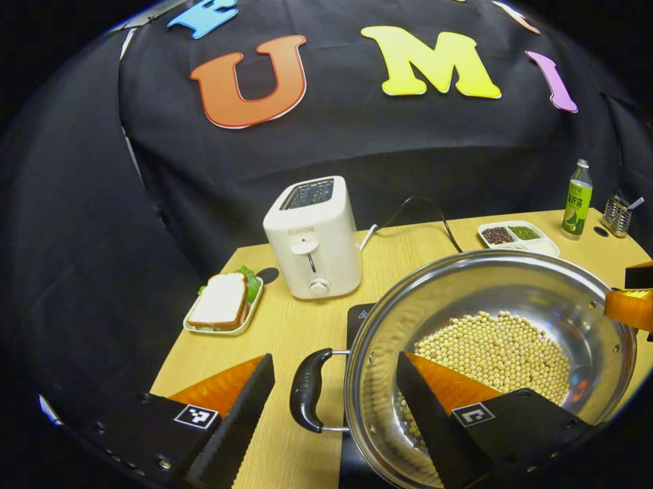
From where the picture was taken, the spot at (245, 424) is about 76mm away.
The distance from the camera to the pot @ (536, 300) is 172mm.
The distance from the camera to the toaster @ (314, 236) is 316mm.
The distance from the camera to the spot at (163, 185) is 571mm.
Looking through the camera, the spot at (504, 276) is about 190mm away.
